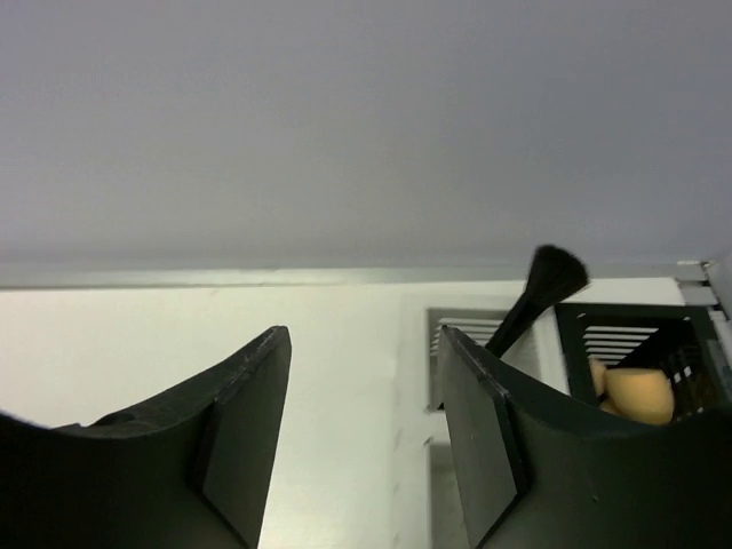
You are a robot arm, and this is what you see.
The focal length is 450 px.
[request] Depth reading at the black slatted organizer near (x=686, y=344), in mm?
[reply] about 309mm
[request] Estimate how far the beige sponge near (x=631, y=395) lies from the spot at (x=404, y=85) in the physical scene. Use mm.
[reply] about 272mm
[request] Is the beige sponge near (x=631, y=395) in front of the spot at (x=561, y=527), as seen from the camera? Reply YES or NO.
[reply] NO
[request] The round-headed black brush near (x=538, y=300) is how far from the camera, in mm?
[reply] about 294mm
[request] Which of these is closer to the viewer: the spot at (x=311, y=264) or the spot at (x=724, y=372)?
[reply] the spot at (x=724, y=372)
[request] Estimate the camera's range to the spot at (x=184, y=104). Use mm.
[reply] about 338mm
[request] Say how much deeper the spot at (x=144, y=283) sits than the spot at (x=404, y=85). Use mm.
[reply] about 177mm
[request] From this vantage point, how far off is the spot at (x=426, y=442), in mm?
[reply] about 273mm
